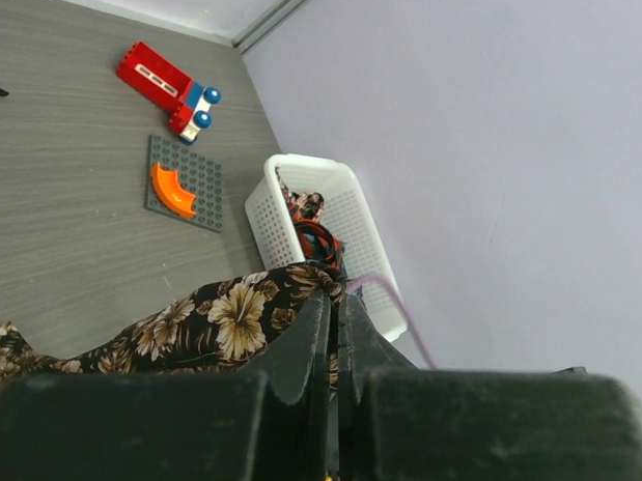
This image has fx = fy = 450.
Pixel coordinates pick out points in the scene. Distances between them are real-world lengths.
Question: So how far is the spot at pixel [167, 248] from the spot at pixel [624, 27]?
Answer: 29.2 inches

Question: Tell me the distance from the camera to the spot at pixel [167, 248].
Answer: 25.2 inches

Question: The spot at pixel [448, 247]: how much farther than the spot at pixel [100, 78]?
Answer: 6.8 inches

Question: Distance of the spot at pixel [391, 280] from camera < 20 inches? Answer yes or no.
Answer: No

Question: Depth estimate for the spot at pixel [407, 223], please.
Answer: 34.2 inches

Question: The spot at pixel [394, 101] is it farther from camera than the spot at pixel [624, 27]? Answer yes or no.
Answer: Yes

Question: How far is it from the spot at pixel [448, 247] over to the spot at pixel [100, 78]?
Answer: 25.1 inches

